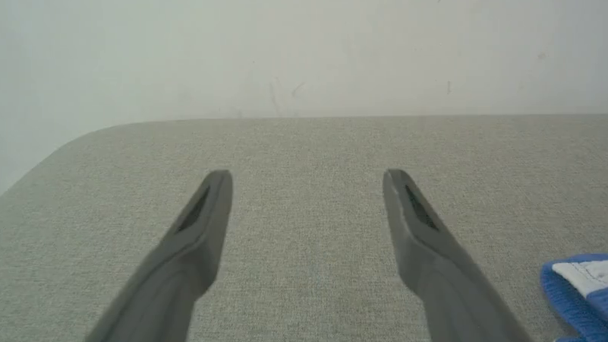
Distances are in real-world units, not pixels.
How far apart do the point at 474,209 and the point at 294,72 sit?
1.173 ft

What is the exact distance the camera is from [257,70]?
0.561m

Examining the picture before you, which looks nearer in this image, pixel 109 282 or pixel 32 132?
pixel 109 282

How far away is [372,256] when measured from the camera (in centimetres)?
24.9

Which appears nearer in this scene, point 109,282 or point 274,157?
point 109,282

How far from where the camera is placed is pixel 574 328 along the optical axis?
197 mm

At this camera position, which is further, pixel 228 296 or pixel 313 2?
pixel 313 2

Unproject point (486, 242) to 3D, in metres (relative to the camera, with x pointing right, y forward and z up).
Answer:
(0.126, 0.253, -0.049)

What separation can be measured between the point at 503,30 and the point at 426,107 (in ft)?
0.488

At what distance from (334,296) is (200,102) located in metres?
0.454

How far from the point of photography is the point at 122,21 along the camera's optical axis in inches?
21.34

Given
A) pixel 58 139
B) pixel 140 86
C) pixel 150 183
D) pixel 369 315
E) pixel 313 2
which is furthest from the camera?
pixel 58 139

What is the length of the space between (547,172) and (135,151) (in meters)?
0.421

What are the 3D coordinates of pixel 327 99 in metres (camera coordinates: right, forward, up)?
(0.037, 0.574, 0.111)

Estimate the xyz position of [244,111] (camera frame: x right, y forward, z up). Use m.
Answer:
(-0.095, 0.599, 0.096)

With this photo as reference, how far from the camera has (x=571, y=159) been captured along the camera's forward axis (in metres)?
0.336

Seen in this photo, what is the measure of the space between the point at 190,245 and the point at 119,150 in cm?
39.8

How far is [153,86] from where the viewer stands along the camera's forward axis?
23.33 inches

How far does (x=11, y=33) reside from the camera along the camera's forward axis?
0.567 meters

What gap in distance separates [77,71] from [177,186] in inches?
14.91

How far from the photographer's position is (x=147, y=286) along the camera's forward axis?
0.073 meters

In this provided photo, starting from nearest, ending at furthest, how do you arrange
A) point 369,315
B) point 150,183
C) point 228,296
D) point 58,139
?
point 369,315 → point 228,296 → point 150,183 → point 58,139

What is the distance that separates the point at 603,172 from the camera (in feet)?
1.033
